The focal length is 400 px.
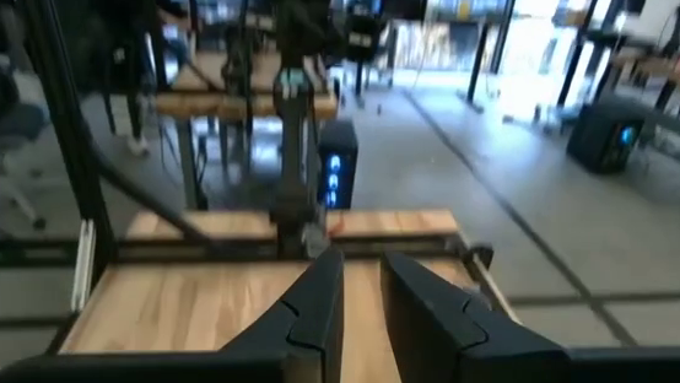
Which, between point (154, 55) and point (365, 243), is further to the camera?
point (154, 55)

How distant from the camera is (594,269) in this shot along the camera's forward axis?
2297 millimetres

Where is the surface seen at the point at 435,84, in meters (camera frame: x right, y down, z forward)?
(1.216, -1.374, 5.162)

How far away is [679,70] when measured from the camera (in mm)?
3039

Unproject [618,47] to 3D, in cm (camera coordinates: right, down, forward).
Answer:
(261.4, -135.5, 379.3)

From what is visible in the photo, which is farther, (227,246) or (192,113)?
(192,113)

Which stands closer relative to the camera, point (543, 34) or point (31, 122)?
point (31, 122)

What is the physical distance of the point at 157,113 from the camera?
164.0 cm

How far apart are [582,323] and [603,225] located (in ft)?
3.58

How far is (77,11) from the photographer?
5.419ft

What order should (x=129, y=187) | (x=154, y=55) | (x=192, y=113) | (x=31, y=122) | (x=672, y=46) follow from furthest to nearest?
(x=672, y=46) > (x=31, y=122) > (x=154, y=55) > (x=192, y=113) > (x=129, y=187)

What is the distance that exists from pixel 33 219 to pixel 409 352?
2759mm

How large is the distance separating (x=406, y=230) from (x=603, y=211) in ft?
8.62

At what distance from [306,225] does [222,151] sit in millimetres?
2155

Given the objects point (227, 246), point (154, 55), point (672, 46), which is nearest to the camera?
point (227, 246)

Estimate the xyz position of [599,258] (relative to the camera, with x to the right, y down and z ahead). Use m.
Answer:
(1.550, 0.400, 2.396)

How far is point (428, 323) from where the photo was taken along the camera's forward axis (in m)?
0.07

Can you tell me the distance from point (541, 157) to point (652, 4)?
1574 mm

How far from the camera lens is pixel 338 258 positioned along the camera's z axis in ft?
0.32

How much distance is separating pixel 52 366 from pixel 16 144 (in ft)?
8.47

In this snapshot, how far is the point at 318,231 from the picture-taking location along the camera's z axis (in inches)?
32.30

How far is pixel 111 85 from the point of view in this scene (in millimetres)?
1712

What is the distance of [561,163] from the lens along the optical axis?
3.59 meters
